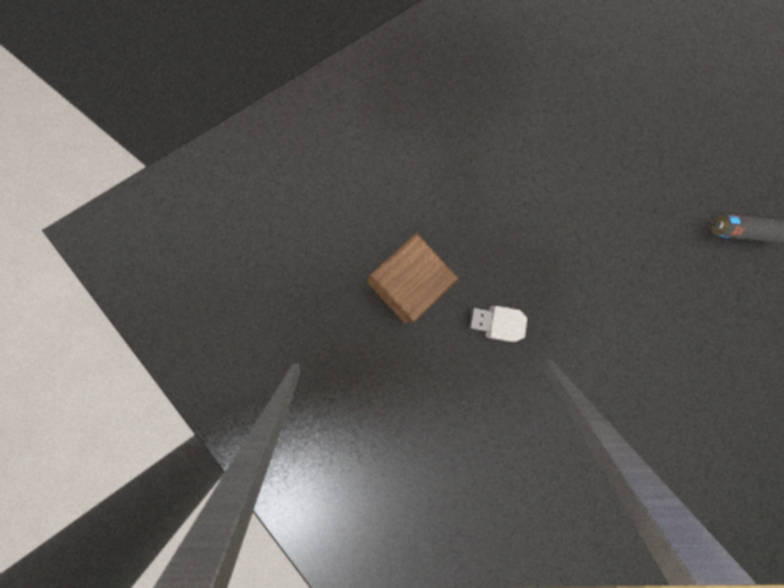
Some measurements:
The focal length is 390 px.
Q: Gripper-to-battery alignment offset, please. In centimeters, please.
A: right: 21.9, up: 1.6
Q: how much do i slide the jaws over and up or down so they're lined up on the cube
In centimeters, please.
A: left: 0.0, up: 0.5
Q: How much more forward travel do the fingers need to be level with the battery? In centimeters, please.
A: 12.8
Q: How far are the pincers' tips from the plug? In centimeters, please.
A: 10.3
